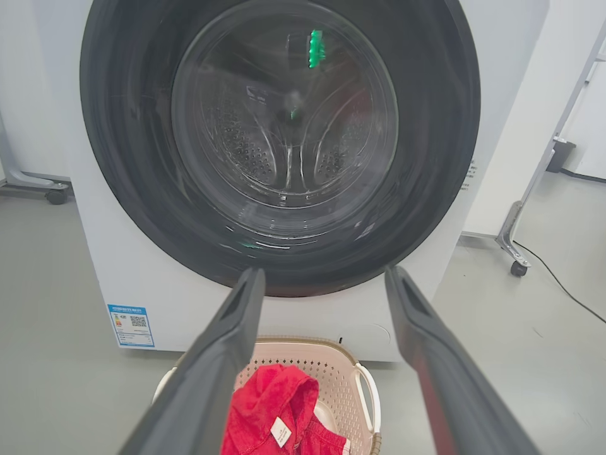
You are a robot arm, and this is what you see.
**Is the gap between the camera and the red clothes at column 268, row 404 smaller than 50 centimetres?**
Yes

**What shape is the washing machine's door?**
The washing machine's door is round.

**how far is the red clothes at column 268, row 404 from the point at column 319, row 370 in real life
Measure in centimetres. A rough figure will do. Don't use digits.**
Twelve centimetres

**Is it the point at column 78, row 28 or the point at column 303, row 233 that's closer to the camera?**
The point at column 78, row 28

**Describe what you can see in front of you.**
A white front-loading washing machine with a large dark round door stands on a grey floor. Below it, between my gripper's two fingers, is a light pinkish basket holding red clothing. Parts of metal stands on caster wheels are visible at the left and right sides.

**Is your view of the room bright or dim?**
Bright

